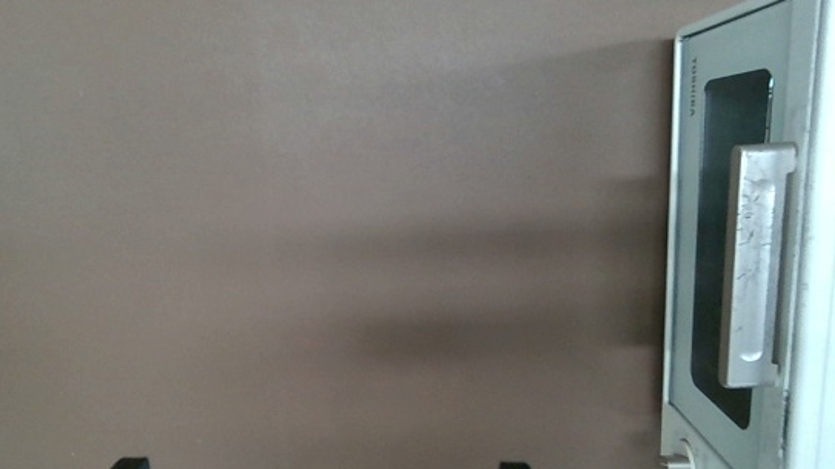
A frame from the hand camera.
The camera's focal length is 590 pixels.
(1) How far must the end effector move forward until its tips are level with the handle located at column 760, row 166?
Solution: About 163 millimeters
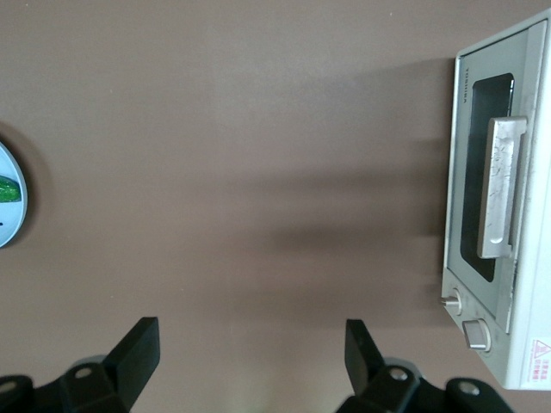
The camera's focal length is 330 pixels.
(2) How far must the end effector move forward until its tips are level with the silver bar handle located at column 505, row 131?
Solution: About 153 millimeters
